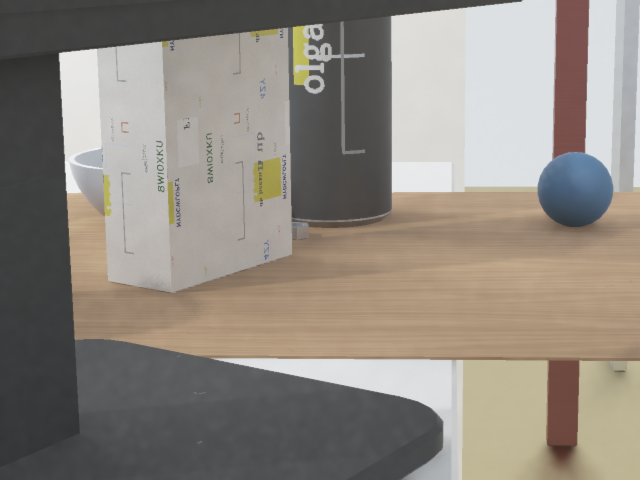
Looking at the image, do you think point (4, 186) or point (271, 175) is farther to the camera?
point (271, 175)

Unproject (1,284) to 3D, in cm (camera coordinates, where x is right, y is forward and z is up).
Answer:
(-8.9, 39.1, -1.2)

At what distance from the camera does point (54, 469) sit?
39.6 centimetres

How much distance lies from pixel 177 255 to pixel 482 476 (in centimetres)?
194.5

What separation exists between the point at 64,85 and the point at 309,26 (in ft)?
1.92

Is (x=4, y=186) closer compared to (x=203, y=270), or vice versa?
(x=4, y=186)

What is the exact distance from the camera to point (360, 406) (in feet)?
1.46

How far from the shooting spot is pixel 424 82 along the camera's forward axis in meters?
1.24

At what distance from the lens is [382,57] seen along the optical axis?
744 millimetres

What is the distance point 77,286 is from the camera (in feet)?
2.09

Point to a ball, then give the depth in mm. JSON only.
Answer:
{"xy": [575, 189], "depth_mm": 725}

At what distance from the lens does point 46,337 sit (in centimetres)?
40.8

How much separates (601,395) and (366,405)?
2.54 meters

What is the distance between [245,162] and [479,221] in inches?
6.62

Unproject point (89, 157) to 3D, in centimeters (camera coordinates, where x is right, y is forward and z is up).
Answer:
(-12.9, 78.1, 4.6)

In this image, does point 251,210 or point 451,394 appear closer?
point 451,394

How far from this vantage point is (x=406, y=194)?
846mm

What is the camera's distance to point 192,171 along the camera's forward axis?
622mm
